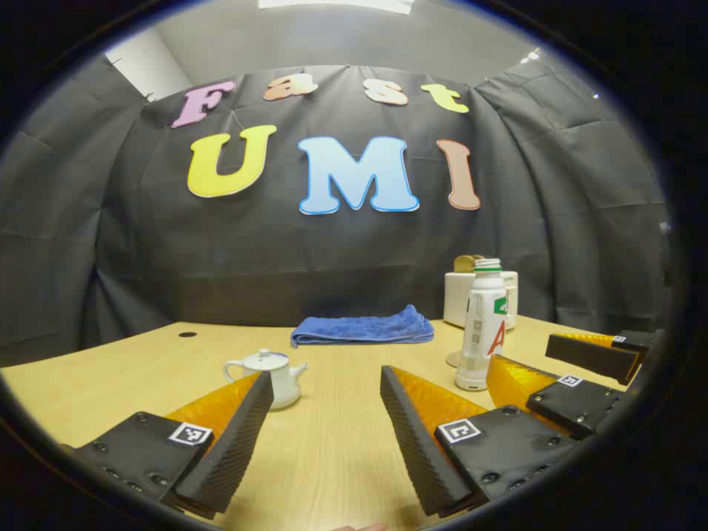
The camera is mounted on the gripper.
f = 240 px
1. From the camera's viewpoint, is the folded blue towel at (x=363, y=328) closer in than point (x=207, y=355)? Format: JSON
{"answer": false}
